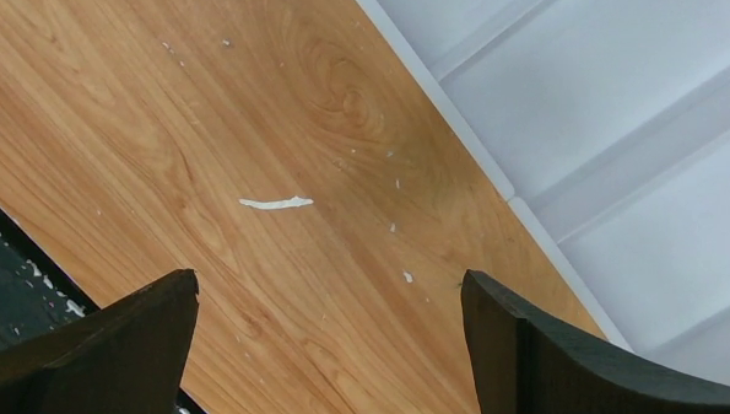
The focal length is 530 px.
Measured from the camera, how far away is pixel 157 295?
0.118 meters

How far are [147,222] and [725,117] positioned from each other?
0.849 feet

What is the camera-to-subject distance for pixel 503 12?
21.1cm

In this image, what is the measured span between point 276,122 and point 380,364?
0.437 ft

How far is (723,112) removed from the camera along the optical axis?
0.222 m

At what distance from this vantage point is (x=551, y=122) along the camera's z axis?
0.225 metres

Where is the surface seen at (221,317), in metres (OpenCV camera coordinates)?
(-0.073, 0.056, 0.264)

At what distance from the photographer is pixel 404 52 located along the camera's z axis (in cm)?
18.0

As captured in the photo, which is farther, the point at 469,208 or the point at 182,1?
the point at 469,208

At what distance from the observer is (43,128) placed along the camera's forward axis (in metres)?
0.234

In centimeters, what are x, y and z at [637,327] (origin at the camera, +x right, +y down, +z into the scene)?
(13.1, 5.8, 25.6)

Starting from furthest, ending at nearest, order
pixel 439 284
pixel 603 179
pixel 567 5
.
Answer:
pixel 439 284
pixel 603 179
pixel 567 5

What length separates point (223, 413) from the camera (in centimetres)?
28.4

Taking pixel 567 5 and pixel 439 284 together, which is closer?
pixel 567 5

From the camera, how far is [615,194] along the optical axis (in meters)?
0.234

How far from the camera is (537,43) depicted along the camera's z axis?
0.703 feet

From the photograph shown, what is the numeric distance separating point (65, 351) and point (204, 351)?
0.197 m

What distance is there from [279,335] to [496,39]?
17.3cm

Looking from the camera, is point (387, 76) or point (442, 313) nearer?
point (387, 76)

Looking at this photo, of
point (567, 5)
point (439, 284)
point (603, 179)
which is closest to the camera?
point (567, 5)

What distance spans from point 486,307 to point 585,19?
14.4cm

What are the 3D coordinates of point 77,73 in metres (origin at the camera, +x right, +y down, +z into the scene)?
(-0.125, -0.058, 0.225)

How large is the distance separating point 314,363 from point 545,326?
0.190 metres
